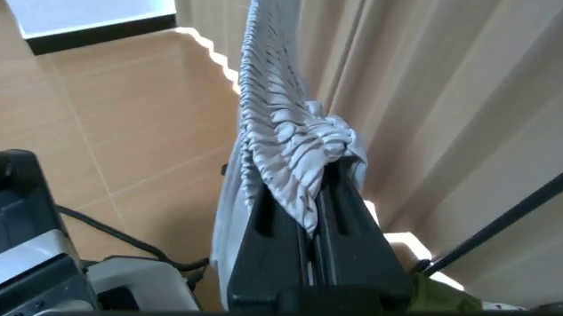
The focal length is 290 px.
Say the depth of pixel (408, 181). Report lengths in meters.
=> 0.94 m
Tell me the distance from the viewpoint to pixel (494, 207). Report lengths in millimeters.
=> 761 mm
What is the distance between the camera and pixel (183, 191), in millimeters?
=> 1086 mm
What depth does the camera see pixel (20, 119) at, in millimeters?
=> 1267 mm
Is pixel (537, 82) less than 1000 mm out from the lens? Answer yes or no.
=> yes
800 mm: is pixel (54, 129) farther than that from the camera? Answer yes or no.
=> yes
